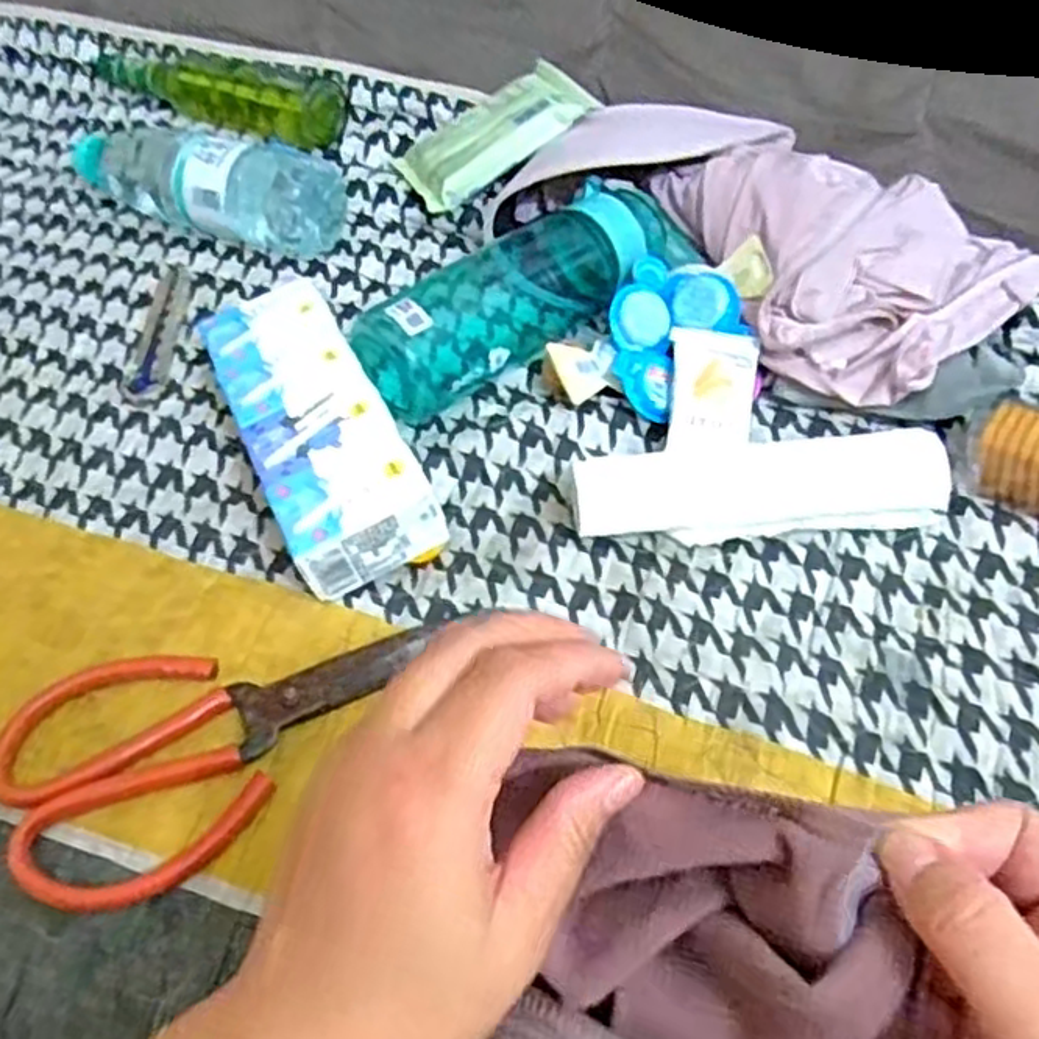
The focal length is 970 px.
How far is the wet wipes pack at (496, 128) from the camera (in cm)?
67.0
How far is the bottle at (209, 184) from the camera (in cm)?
67.5
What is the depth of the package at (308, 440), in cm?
52.2
